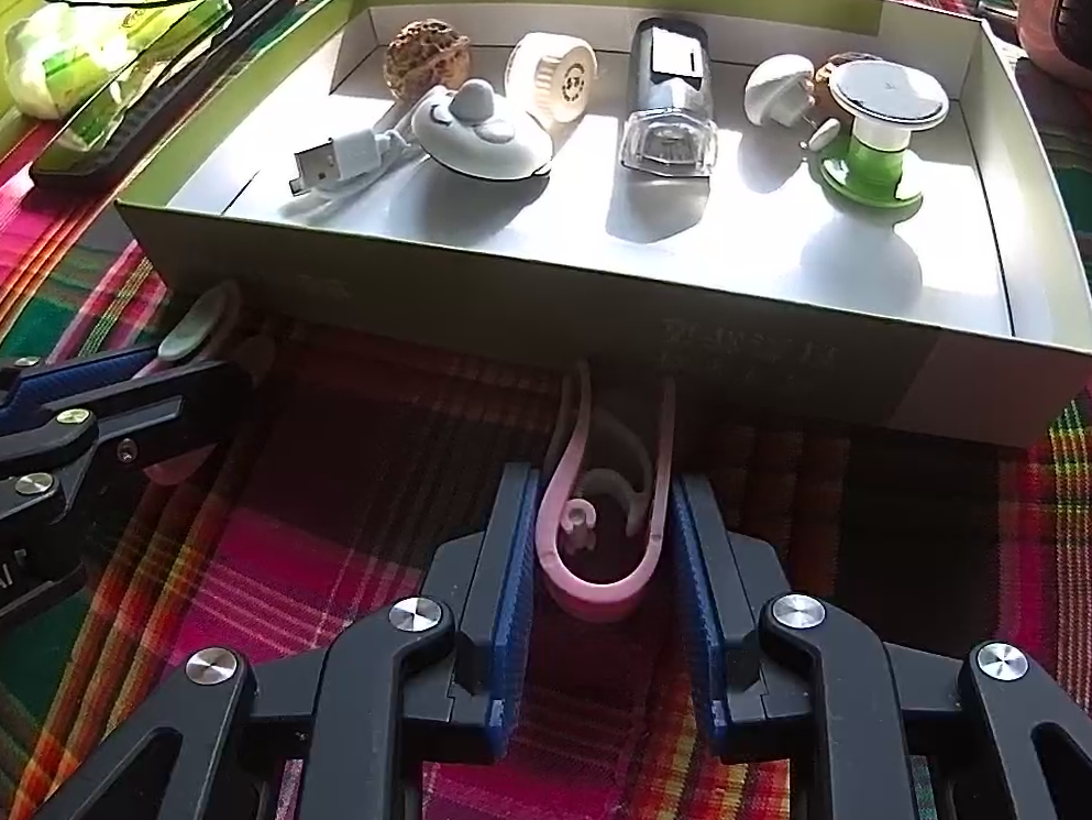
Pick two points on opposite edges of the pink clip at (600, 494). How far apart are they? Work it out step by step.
Actual span ≈ 2.0 cm
Edges: (546, 484), (666, 508)
Apparent span = √((666 − 546)² + (508 − 484)²) = 122 px
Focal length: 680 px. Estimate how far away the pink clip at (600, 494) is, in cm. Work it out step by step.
Depth = focal length × actual span ÷ apparent span = 680 × 2.0 ÷ 122 = 11.1 cm
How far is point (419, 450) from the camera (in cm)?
14.4
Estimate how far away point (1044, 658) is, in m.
0.101
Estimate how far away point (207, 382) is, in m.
0.133
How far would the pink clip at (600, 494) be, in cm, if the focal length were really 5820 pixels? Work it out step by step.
Depth = focal length × actual span ÷ apparent span = 5820 × 2.0 ÷ 122 = 95.4 cm
